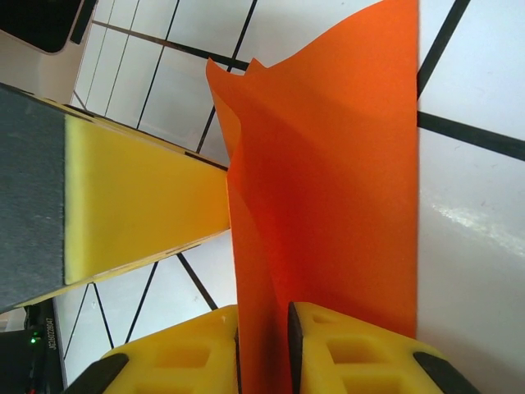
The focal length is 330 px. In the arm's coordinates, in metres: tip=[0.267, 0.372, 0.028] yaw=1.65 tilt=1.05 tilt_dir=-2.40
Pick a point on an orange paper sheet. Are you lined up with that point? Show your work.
Orange paper sheet: pixel (320, 130)
Where the gripper would land if lowered straight down: (269, 320)
Offset right in the picture ≈ 0.014 m
Offset up in the picture ≈ 0.060 m
Picture right, in the arm's axes = (cos(yaw), sin(yaw)) = (cos(1.65), sin(1.65)) = (-0.079, 0.997)
Picture up, in the arm's axes = (-sin(yaw), cos(yaw)) = (-0.997, -0.079)
Move = offset right × picture right + offset up × picture up = 0.014 × (-0.079, 0.997) + 0.060 × (-0.997, -0.079) = (-0.061, 0.009) m
Target = tip + move = (0.267, 0.372) + (-0.061, 0.009) = (0.206, 0.381) m
Length of the move = √((-0.061)² + 0.009²) = 0.062 m
Lined up (within 0.02 m)? 0.062 ≥ 0.02, so no
